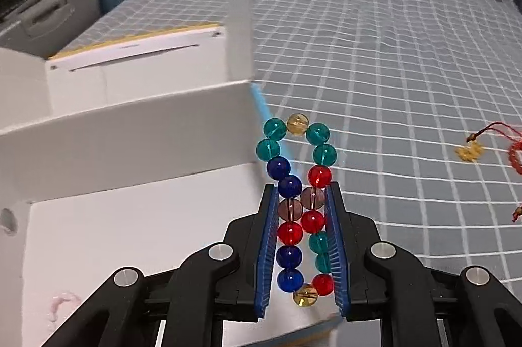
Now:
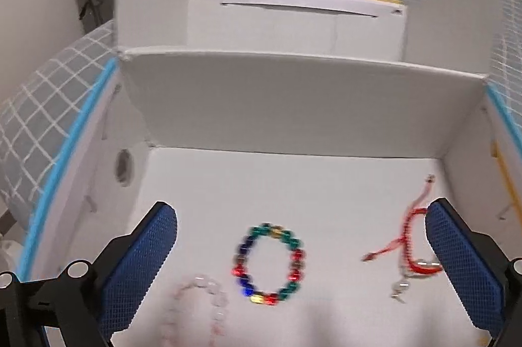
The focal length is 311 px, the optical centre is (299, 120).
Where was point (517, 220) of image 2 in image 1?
hidden
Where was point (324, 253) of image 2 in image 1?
[147, 263]
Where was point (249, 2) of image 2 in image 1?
[90, 63]
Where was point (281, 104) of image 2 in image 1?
[91, 151]
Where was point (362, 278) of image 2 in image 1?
hidden
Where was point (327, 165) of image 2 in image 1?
[149, 190]
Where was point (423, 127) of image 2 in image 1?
[214, 140]
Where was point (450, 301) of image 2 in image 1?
hidden
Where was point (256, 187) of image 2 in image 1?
[97, 219]
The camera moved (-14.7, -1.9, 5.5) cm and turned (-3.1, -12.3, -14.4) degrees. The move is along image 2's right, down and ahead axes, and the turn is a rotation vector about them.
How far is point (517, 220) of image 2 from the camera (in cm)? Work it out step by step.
In image 1: hidden, so can't triangulate
Estimated depth ~ 19.3 cm
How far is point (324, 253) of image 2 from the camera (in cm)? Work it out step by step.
In image 1: (147, 263)
Lens distortion: too large to triangulate
Estimated depth ~ 24.8 cm
